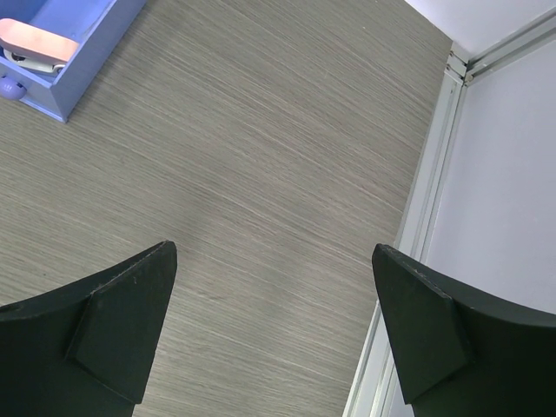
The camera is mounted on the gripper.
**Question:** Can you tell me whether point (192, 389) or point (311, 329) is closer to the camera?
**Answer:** Point (192, 389).

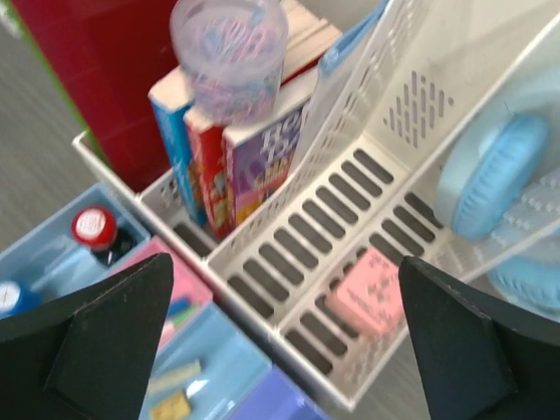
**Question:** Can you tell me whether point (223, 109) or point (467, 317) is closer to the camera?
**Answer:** Point (467, 317).

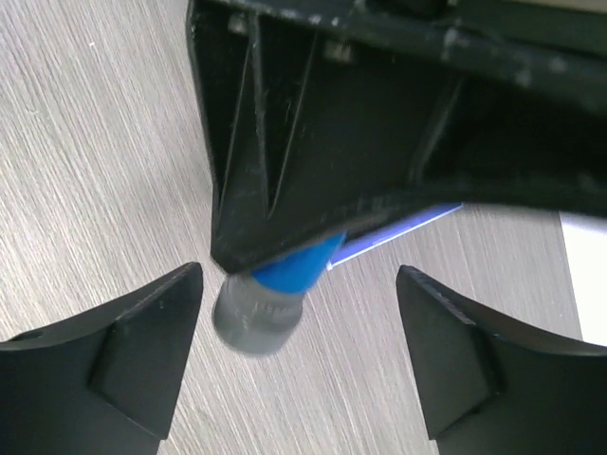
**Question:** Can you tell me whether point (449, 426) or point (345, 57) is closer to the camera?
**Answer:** Point (345, 57).

